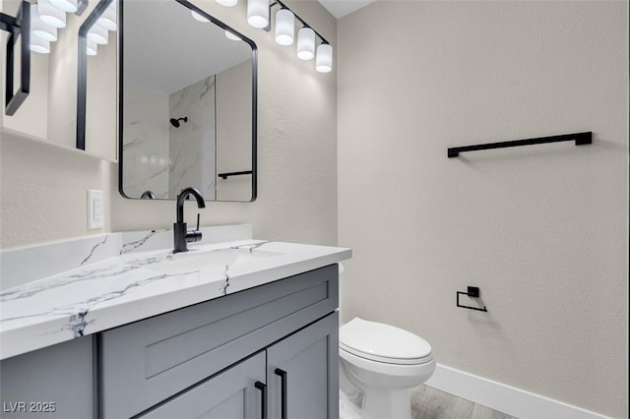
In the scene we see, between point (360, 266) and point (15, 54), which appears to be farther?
point (360, 266)

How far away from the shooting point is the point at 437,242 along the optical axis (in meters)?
1.78

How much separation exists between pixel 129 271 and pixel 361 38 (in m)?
2.05

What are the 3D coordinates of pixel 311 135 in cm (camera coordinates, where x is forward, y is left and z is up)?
(196, 2, 48)

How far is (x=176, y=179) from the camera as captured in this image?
125 cm

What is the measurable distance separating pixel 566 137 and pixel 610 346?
96 cm

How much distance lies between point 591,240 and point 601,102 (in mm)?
624

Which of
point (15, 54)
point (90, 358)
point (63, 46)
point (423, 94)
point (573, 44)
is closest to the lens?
point (90, 358)

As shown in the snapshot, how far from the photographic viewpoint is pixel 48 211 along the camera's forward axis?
0.74 meters

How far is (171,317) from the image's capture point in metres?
0.60

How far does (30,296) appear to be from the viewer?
55 centimetres

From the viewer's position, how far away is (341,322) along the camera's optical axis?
7.03 ft

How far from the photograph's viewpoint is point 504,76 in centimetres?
158

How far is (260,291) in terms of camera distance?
2.57ft

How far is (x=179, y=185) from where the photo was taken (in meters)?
1.25

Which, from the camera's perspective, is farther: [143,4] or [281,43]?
[281,43]

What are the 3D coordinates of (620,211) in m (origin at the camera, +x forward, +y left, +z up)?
(1.31, -1.33, -0.01)

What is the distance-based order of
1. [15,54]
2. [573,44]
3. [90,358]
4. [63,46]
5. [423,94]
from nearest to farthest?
[90,358] < [15,54] < [63,46] < [573,44] < [423,94]

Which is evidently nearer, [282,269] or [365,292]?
[282,269]

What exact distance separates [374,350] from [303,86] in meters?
1.54

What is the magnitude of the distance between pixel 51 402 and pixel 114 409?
0.09m

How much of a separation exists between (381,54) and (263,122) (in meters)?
0.99

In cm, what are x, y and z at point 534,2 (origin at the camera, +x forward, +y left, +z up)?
(150, -109, 103)
